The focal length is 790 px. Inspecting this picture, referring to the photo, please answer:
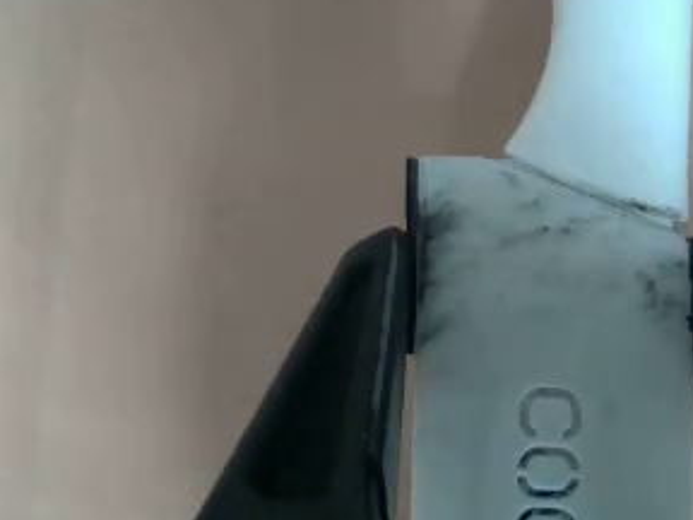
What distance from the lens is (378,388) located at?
95 mm

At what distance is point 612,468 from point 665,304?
0.084 feet

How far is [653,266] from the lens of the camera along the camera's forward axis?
0.367ft

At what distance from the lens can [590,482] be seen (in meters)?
0.111

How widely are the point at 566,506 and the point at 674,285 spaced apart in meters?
0.037

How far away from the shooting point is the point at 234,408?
172mm

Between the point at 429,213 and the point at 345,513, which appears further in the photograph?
the point at 429,213

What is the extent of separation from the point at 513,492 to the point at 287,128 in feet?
0.340

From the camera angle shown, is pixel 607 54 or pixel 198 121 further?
pixel 198 121

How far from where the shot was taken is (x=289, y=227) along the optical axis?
7.07 inches

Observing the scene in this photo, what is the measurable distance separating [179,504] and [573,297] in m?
0.098

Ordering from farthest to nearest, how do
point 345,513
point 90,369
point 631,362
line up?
point 90,369 → point 631,362 → point 345,513

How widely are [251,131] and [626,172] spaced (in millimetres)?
97

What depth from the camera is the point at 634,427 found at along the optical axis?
0.110 m

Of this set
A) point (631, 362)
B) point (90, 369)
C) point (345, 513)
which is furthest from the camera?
point (90, 369)

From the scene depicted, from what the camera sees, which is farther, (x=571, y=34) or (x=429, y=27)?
(x=429, y=27)

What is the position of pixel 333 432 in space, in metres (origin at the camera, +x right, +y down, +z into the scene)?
(-0.001, 0.020, 0.092)

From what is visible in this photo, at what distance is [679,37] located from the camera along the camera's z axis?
0.119m

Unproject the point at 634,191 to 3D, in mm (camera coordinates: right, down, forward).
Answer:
(43, -10, 114)

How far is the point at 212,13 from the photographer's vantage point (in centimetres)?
19.4

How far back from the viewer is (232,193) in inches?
7.21

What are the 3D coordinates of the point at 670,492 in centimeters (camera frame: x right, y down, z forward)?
(4.8, 3.5, 10.9)

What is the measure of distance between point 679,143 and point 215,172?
4.13 inches
